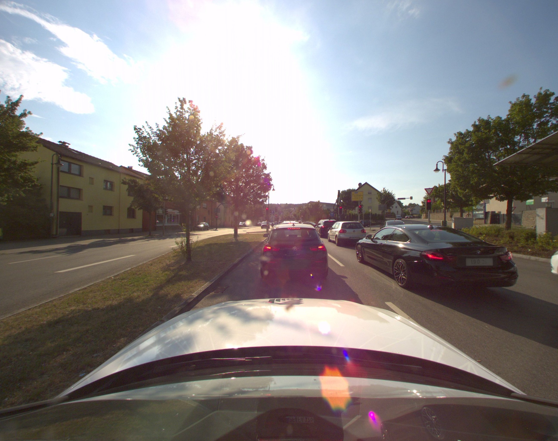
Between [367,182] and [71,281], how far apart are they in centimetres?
7246

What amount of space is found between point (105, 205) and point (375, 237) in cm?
2711

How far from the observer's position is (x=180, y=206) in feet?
105

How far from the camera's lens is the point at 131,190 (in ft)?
68.2

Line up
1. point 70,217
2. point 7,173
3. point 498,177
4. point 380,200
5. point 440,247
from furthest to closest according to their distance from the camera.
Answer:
point 380,200
point 70,217
point 498,177
point 7,173
point 440,247

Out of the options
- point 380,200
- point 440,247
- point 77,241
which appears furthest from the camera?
point 380,200

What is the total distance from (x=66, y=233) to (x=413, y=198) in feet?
196

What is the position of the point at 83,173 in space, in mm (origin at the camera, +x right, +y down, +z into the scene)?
(-18990, -4319, 19876)

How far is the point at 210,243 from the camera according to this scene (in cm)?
1355

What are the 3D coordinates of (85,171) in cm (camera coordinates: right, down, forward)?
(-1894, -450, 2004)

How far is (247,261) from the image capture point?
26.0 ft

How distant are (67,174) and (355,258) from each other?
968 inches

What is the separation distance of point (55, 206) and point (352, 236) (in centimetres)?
2369

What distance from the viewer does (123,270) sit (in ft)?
21.5

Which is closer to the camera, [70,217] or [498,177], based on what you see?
[498,177]

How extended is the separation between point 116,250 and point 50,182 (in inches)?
502

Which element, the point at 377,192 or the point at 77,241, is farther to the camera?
the point at 377,192

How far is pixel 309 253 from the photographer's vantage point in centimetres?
508

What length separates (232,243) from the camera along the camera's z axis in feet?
44.1

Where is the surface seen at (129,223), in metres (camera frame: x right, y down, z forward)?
(-18.98, 0.55, 25.81)

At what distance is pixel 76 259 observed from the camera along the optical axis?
8802 mm

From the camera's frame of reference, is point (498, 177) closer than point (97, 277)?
No

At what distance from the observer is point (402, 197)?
50927 mm
